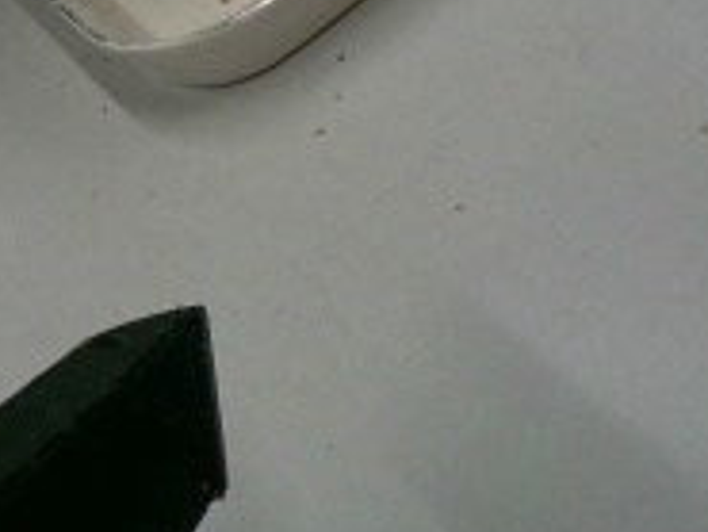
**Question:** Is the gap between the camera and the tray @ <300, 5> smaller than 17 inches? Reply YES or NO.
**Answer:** YES

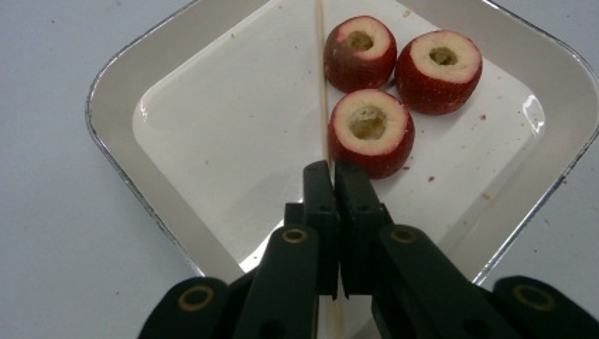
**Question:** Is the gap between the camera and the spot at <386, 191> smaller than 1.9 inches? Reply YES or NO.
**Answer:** NO

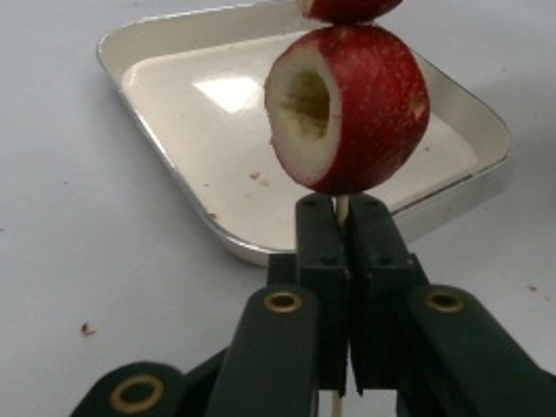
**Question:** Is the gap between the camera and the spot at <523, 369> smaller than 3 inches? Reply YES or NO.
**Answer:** YES

